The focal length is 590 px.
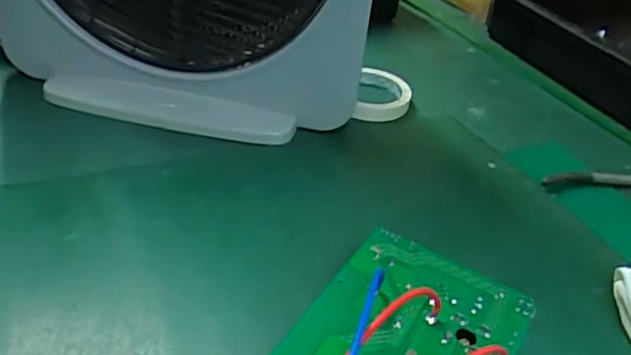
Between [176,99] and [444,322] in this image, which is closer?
[444,322]

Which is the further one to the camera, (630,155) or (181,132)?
(630,155)

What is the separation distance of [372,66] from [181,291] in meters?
0.389

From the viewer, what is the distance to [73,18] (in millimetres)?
537

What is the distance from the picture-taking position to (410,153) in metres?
0.583

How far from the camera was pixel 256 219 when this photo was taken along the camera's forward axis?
476 millimetres

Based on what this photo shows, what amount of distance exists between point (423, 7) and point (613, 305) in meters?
0.595

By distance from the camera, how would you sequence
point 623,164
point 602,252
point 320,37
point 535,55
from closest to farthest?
point 602,252 → point 320,37 → point 623,164 → point 535,55

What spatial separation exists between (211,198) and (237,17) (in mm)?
170

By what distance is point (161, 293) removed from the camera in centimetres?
41.4

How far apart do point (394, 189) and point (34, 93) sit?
372mm

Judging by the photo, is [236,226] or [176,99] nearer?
[236,226]

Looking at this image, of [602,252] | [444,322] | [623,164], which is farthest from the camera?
[623,164]

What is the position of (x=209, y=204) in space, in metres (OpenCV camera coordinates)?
(-0.087, 0.022, 0.485)

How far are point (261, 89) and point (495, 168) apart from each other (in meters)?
0.241

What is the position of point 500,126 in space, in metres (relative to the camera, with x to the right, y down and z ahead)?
(0.209, -0.058, 0.671)

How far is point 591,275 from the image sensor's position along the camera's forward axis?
0.465m

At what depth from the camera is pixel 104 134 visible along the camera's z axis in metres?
0.560

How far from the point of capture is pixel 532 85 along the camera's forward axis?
75.7 centimetres

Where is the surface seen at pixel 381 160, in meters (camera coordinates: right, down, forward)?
(0.063, -0.016, 0.561)

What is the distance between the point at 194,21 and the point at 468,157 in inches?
11.58

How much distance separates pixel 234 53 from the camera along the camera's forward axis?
599mm

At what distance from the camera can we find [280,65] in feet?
1.828
